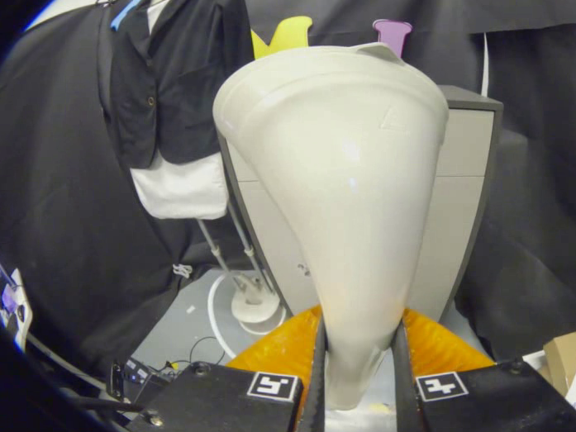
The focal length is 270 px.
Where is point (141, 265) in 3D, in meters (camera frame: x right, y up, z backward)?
(-0.887, -0.326, -1.411)

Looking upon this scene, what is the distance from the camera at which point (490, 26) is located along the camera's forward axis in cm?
43.2

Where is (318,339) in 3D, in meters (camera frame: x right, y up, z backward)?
(0.010, -0.063, -0.108)

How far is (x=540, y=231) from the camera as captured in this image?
0.538 meters

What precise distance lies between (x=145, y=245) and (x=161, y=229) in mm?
156

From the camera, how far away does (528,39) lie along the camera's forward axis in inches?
13.40

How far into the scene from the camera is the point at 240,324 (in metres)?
1.225

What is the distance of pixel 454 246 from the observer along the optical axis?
1.647 feet

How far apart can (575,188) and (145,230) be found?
72.92 inches

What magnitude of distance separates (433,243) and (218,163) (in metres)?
0.499

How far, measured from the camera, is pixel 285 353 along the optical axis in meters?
0.099

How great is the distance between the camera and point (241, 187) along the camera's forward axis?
1.741 ft

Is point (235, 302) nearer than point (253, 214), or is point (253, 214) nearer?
point (253, 214)

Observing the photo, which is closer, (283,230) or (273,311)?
(283,230)

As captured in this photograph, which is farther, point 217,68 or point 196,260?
point 196,260

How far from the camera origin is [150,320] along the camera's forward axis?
1.339m

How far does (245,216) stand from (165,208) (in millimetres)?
236
